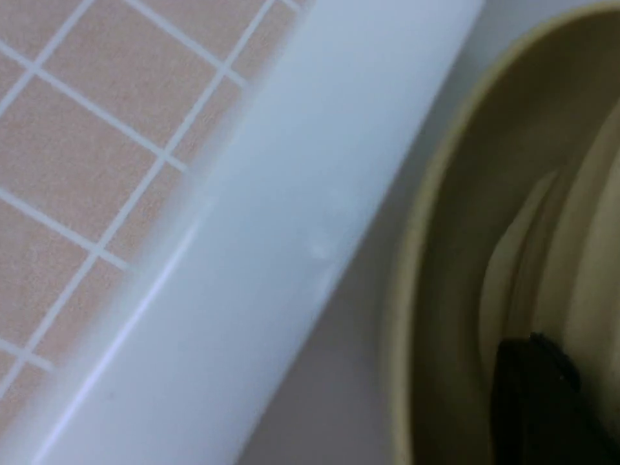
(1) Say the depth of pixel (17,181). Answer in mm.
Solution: 199 mm
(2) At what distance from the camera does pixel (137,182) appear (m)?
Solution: 0.213 m
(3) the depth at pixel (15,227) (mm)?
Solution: 198 mm
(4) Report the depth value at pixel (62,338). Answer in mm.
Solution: 199 mm
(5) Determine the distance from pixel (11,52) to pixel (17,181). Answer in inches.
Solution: 1.7 in
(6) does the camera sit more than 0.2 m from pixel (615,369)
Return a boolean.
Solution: False
